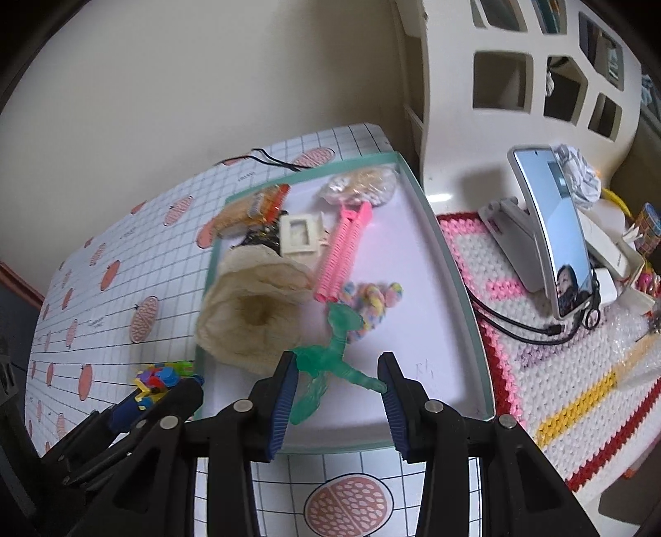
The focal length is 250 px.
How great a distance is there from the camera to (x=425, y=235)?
238 millimetres

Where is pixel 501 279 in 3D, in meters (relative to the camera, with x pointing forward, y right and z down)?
(0.215, 0.167, -0.013)

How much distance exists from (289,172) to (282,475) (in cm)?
38.1

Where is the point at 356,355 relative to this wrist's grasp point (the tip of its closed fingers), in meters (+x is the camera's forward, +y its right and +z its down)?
(0.071, 0.016, 0.015)

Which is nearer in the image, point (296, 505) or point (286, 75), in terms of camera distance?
point (296, 505)

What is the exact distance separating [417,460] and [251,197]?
251 millimetres

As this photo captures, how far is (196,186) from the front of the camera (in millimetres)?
412

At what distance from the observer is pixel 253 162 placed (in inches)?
15.67

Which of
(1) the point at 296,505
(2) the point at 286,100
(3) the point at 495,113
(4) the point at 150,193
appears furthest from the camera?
(4) the point at 150,193

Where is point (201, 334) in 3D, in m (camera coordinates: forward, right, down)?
(0.158, -0.092, 0.030)

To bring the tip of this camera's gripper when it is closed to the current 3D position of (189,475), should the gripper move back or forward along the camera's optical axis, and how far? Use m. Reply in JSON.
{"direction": "back", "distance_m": 0.075}

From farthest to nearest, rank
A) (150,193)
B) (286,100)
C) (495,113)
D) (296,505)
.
(150,193), (286,100), (495,113), (296,505)

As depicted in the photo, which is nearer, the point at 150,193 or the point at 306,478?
the point at 306,478

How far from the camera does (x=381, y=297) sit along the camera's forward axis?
18.5 cm

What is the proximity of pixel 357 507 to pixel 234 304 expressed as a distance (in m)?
0.183

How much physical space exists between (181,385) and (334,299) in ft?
0.433

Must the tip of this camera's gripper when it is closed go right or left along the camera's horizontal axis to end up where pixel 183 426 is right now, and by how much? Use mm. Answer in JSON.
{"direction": "left", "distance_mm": 52}

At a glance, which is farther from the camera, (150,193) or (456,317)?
(150,193)

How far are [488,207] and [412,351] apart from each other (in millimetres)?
185

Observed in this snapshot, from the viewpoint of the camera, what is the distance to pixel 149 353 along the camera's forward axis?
0.251m

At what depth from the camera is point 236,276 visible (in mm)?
162

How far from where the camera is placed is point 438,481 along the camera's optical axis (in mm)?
46

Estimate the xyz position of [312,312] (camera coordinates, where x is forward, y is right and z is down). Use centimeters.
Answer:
(22.6, -1.9, 1.9)

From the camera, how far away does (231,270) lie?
0.163m

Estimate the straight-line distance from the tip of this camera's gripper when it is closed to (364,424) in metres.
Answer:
0.080

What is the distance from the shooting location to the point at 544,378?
15.8 centimetres

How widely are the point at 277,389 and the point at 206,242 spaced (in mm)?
296
